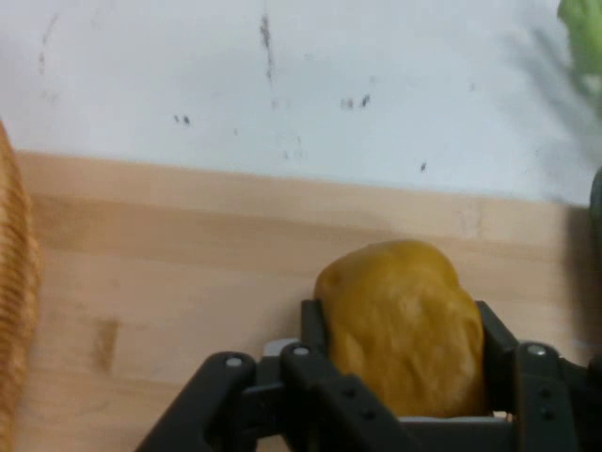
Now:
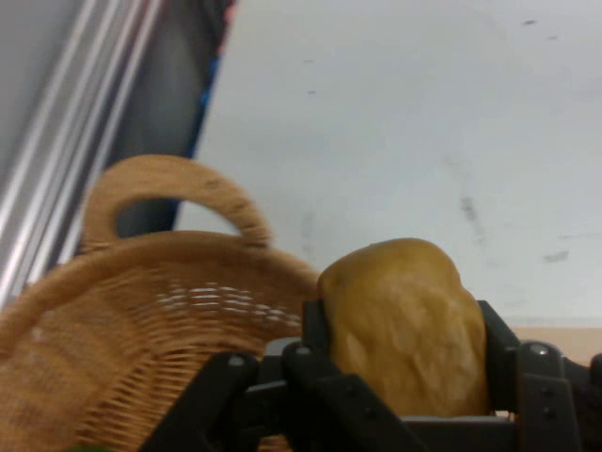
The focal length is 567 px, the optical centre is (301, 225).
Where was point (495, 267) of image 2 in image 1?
[274, 115]
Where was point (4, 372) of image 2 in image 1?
out of view
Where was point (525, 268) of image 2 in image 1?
[311, 120]
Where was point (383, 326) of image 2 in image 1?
moved
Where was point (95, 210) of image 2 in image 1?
out of view
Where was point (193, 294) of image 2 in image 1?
out of view
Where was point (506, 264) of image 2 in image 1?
[289, 112]
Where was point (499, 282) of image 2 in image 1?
[274, 134]
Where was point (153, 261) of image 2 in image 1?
out of view
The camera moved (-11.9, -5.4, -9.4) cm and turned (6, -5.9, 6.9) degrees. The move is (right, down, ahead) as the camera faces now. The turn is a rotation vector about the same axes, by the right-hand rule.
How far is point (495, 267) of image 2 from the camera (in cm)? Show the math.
In image 1: (274, 115)
Lens distortion: small
Corrected for the turn = (274, 115) rotated by (-6, 5.9, -6.9) degrees = (323, 176)
Shift in x = 323 - 495 = -172 px
Pixels from centre = 323 - 301 = 22 px
Depth = (focal length × move right - pixels from centre × move ahead) / shift = (567 × (-11.9) - 22 × (-9.4)) / (-172) = (-6747.3 - (-206.8)) / (-172) = -6540.5 / (-172) = 38.0 cm
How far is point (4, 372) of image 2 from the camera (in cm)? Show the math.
In image 1: out of view, so can't triangulate
Depth by eye ≈ 32.2 cm
